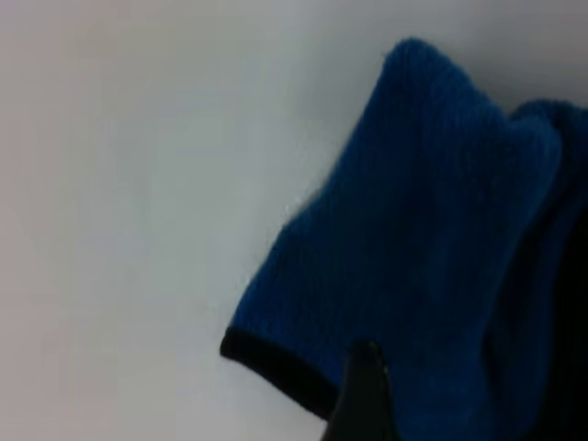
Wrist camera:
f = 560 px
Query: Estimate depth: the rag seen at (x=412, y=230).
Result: It's about 15cm away.
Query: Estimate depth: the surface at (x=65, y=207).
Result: It's about 18cm away.
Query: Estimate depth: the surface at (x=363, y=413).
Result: It's about 9cm away.
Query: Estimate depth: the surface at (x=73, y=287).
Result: It's about 18cm away.
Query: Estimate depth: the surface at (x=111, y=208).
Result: It's about 18cm away.
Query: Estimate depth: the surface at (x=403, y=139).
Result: It's about 15cm away.
